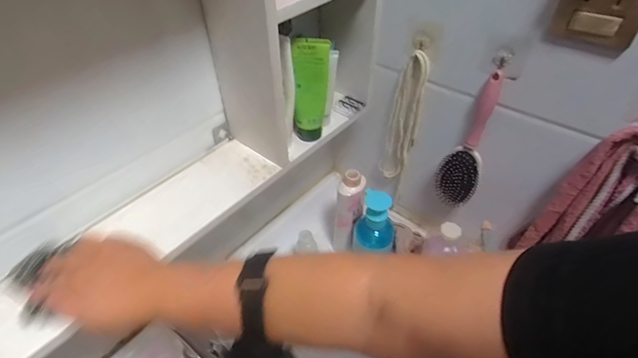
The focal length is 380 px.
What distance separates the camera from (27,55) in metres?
0.568

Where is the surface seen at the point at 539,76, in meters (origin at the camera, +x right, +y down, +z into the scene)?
(0.292, -0.136, 0.497)

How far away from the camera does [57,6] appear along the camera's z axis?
54.8 cm

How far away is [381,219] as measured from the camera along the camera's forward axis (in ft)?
2.051

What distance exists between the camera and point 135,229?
0.485 meters

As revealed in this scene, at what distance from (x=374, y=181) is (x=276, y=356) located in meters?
0.540

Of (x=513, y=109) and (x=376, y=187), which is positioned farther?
(x=376, y=187)

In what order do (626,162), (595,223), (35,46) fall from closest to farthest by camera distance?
(626,162) < (595,223) < (35,46)

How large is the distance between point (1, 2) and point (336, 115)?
50.3cm

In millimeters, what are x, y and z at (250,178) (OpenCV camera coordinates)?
(-94, -1, 513)

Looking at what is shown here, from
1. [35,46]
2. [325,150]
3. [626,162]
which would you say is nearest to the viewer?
[626,162]

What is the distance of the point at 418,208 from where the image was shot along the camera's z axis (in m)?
0.785

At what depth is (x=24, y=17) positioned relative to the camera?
0.546 metres

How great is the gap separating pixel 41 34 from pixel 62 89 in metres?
0.083

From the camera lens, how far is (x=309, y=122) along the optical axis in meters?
0.537

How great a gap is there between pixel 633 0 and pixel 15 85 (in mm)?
819

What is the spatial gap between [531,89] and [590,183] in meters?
0.145

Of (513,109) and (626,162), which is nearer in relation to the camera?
(626,162)

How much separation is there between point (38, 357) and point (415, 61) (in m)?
0.584

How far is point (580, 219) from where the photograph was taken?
0.518 m

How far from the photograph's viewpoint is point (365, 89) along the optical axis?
2.013 ft

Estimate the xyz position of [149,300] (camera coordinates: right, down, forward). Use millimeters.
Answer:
(-156, 112, 345)

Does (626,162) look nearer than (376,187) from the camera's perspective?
Yes
